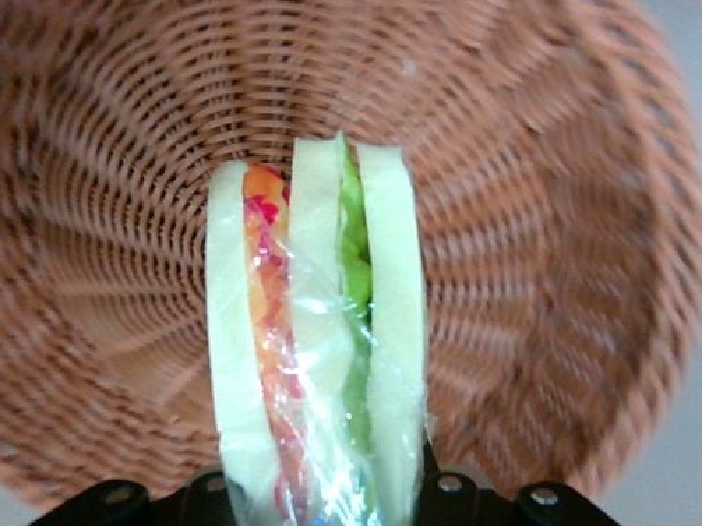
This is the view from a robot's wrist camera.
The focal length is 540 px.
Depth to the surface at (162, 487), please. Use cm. 25.8
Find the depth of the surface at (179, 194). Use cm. 21.8
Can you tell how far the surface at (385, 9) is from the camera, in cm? 18.3
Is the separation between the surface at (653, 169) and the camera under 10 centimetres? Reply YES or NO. NO
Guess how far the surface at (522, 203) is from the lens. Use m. 0.203
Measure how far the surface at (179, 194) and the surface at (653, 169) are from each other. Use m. 0.169
